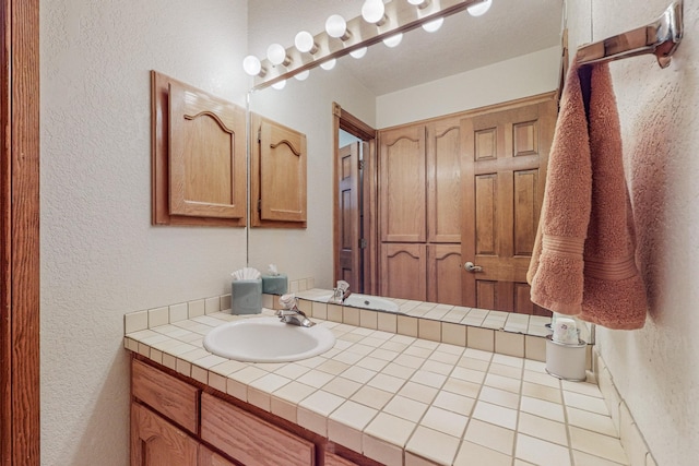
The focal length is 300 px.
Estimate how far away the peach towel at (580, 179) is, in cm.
39.5
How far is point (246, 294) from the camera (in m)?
1.29
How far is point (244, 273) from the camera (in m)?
1.35
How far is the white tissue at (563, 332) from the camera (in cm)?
73.0
